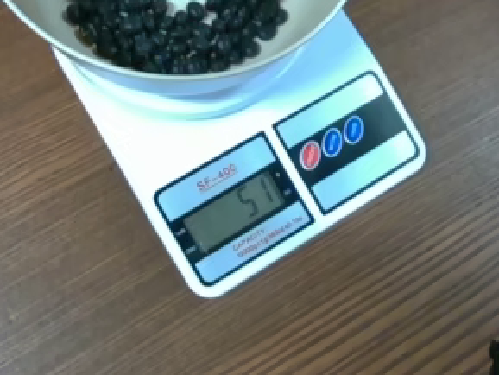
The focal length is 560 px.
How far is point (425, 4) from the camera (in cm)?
35.3
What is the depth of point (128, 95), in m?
0.27
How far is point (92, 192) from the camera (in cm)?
30.2
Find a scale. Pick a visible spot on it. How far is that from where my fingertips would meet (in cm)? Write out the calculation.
Where the fingertips would meet: pixel (237, 368), depth ≈ 9.5 cm
Scale: pixel (254, 161), depth ≈ 29.5 cm
Ahead = object depth - fingertip depth = 29.5 - 9.5 = 20.0 cm
Right of the fingertips ≈ 0.7 cm
Down from the fingertips ≈ -3.8 cm
Total distance = √(ahead² + right² + down²) = √(20.0² + 0.7² + (-3.8)²) = 20.4 cm
